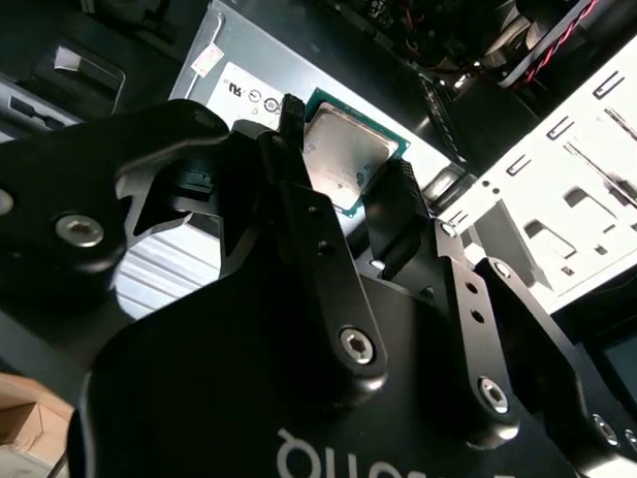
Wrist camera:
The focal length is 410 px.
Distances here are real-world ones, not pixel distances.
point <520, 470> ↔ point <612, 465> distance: 0.027 m
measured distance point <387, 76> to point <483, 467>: 0.225 m
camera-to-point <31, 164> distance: 0.071 m
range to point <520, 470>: 0.075 m
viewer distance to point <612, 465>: 0.085 m
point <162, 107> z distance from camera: 0.103 m
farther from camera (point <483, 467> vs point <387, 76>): Point <387, 76>
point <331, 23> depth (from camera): 0.258 m
